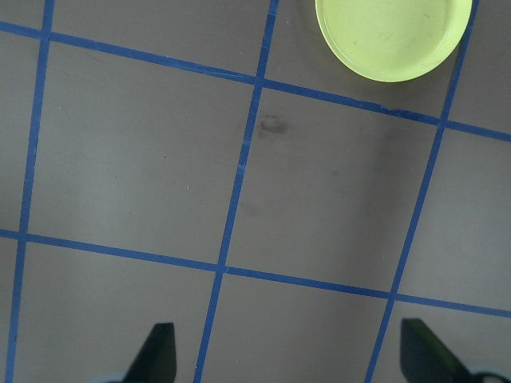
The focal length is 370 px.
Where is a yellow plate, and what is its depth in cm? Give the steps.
Position in the image: (391, 35)
Edge pixels: (326, 41), (459, 41)
Apparent size = 459 - 326 = 133 px
Actual size ≈ 15.9 cm
Distance from the camera = focal length * actual size / apparent size = 370 * 15.9 / 133 = 44.2 cm
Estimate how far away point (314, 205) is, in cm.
47.2
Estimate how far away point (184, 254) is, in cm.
47.0
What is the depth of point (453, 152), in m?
0.47
